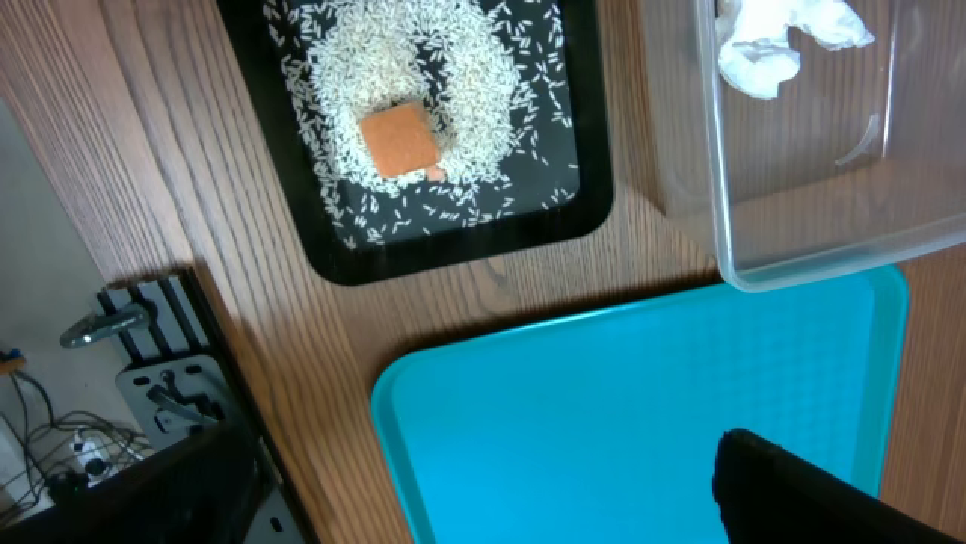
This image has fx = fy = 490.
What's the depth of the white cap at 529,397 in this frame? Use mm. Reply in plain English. I can't spot any white cap.
Find the black tray. Give the pixel, then the depth in mm. 340,259, 323mm
I need to center on the teal tray at 634,408. Shift left or right? Reply in plain English. For the teal tray at 634,408, it's right.
how far forward along the tool axis is the orange cube relative to the finger tips
Use mm. Reply in plain English. Still 214mm.
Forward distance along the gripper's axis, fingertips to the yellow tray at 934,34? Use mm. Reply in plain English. I don't see any yellow tray in this image.
